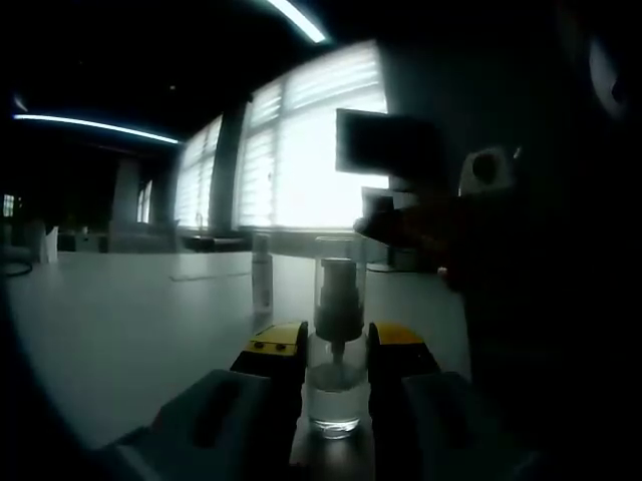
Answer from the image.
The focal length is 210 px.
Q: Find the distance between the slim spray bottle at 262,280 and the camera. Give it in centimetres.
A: Looks like 28.9cm.
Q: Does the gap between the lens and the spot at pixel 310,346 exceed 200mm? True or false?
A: false
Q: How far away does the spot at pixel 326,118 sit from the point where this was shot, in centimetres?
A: Around 168.8cm.
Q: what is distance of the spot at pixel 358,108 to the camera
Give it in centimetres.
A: Roughly 152.6cm.
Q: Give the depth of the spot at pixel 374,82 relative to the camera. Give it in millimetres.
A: I'd say 1443mm.
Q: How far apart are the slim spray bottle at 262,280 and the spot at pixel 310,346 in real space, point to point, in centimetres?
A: Close to 21.0cm.
